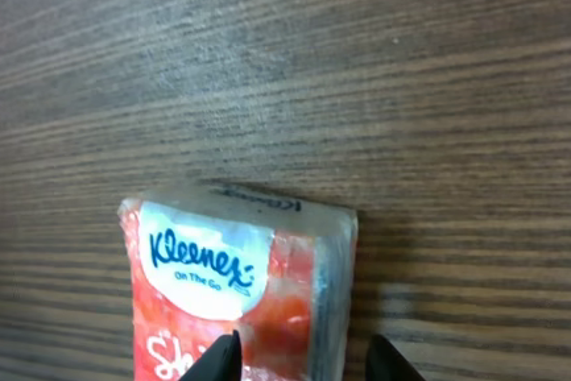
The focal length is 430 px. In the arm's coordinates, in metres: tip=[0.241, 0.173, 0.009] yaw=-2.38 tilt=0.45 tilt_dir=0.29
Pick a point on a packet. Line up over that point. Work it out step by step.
Packet: at (241, 252)
Going straight down, the gripper lands at: (302, 355)
Offset right in the picture ≈ -0.013 m
Offset up in the picture ≈ 0.023 m
Picture right, in the arm's axes = (cos(yaw), sin(yaw)) = (cos(-2.38), sin(-2.38)) = (-0.724, -0.690)
Picture up, in the arm's axes = (-sin(yaw), cos(yaw)) = (0.690, -0.724)
Move = offset right × picture right + offset up × picture up = -0.013 × (-0.724, -0.690) + 0.023 × (0.690, -0.724) = (0.025, -0.008) m
Target = tip + move = (0.241, 0.173) + (0.025, -0.008) = (0.266, 0.165) m
Distance to move = √(0.025² + (-0.008)²) = 0.026 m
Lined up before the move (within 0.02 m)? 0.026 ≥ 0.02, so no
